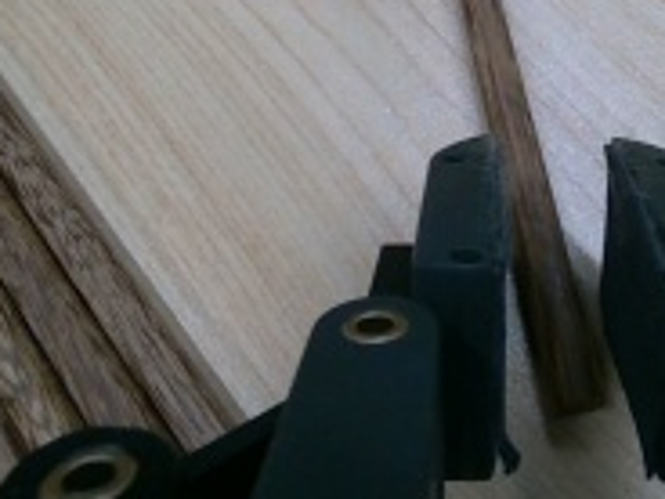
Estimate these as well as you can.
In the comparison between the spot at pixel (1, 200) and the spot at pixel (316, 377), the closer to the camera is the spot at pixel (316, 377).
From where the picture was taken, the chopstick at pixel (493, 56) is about 124 mm away.
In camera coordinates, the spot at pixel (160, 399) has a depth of 108 mm.
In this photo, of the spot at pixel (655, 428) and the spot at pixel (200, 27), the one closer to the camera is the spot at pixel (655, 428).
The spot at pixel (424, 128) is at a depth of 121 mm.
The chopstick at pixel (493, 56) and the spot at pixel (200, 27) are 50 mm apart.
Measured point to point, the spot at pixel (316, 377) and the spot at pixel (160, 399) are 48 mm apart.
